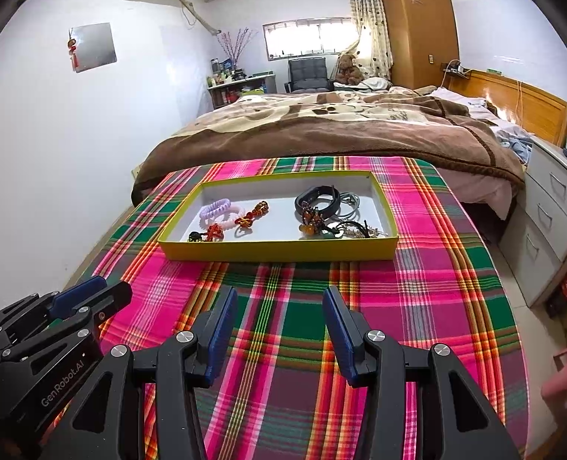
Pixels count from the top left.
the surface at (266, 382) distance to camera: 6.0 in
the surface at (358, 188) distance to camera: 13.1 in
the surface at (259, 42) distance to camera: 86.2 in
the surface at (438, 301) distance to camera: 7.0 in
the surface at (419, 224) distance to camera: 10.4 in
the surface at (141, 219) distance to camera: 14.6 in
